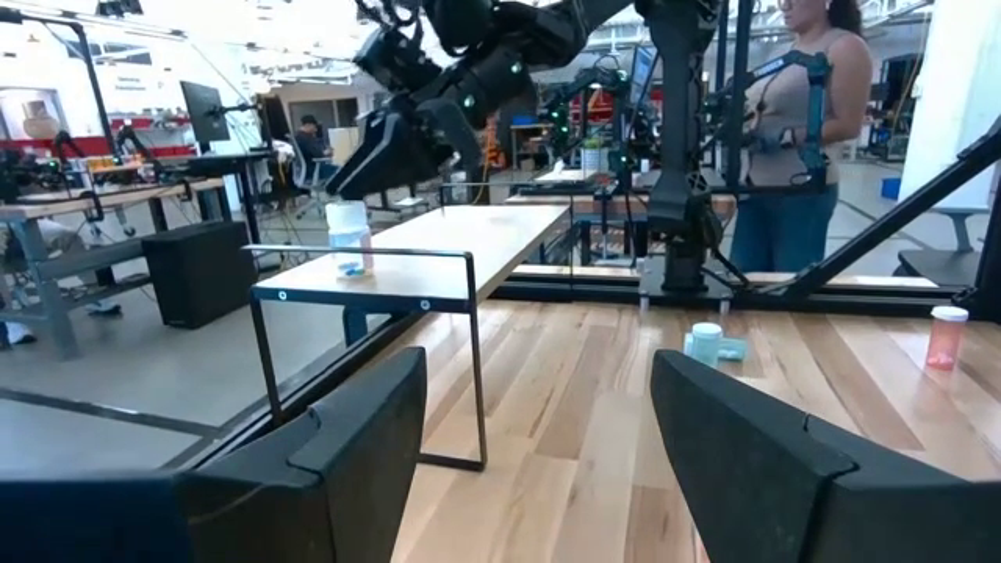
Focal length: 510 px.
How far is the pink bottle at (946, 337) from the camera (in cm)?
51.8
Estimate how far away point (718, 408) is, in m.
0.080
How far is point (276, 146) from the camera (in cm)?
390.9
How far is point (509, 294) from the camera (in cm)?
80.2
